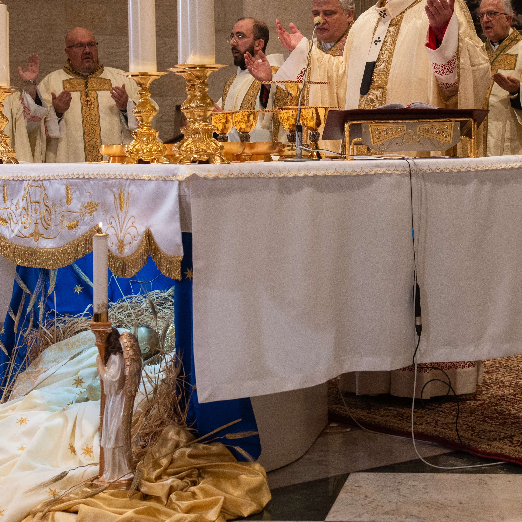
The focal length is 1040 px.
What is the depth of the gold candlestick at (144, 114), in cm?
342.8
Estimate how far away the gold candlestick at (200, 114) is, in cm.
318.8
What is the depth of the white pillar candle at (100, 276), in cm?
303.9
